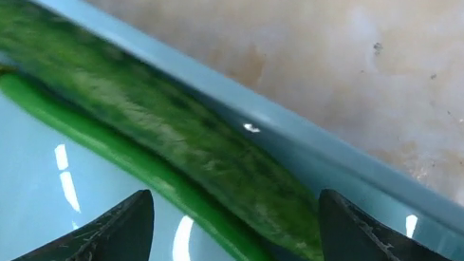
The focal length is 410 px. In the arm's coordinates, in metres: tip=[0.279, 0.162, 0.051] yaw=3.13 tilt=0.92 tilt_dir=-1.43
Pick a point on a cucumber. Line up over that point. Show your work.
Cucumber: at (130, 110)
Where the gripper would land: (240, 195)
Error right in the image ≈ -0.042 m
Error up in the image ≈ 0.034 m
Image right, in the arm's axes = (cos(yaw), sin(yaw)) = (cos(3.13), sin(3.13)) = (-1.000, 0.012)
Image up, in the arm's axes = (-sin(yaw), cos(yaw)) = (-0.012, -1.000)
Move = error right × image right + error up × image up = -0.042 × (-1.000, 0.012) + 0.034 × (-0.012, -1.000) = (0.042, -0.035) m
New position = tip + move = (0.279, 0.162) + (0.042, -0.035) = (0.321, 0.127) m
Length of the move = √(0.042² + (-0.035)²) = 0.055 m
Lined up before the move (within 0.02 m)? 0.055 ≥ 0.02, so no
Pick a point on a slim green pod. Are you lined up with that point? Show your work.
Slim green pod: at (120, 153)
Where the gripper would land: (240, 195)
Error right in the image ≈ -0.054 m
Error up in the image ≈ 0.016 m
Image right, in the arm's axes = (cos(yaw), sin(yaw)) = (cos(3.13), sin(3.13)) = (-1.000, 0.012)
Image up, in the arm's axes = (-sin(yaw), cos(yaw)) = (-0.012, -1.000)
Move = error right × image right + error up × image up = -0.054 × (-1.000, 0.012) + 0.016 × (-0.012, -1.000) = (0.054, -0.017) m
New position = tip + move = (0.279, 0.162) + (0.054, -0.017) = (0.333, 0.145) m
Length of the move = √(0.054² + (-0.017)²) = 0.057 m
Lined up (within 0.02 m)? 0.057 ≥ 0.02, so no
